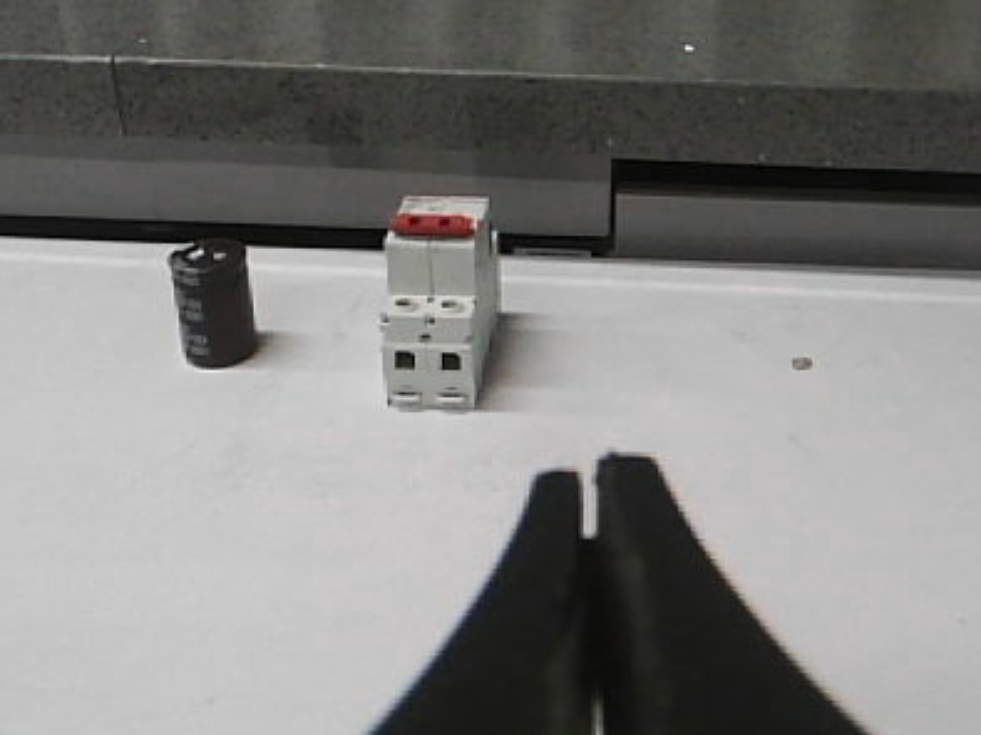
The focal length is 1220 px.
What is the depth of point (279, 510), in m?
0.423
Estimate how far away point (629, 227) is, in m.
0.594
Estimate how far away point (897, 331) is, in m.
0.537
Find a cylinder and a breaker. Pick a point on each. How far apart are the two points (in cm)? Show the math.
Cylinder: at (212, 296), depth ≈ 49.2 cm
Breaker: at (445, 289), depth ≈ 47.1 cm
Gap in the image plane ≈ 9.6 cm
Depth gap = 49.2 - 47.1 = 2.1 cm
Distance = √(gap in the image plane² + depth gap²) = √(9.6² + 2.1²) = 9.8 cm
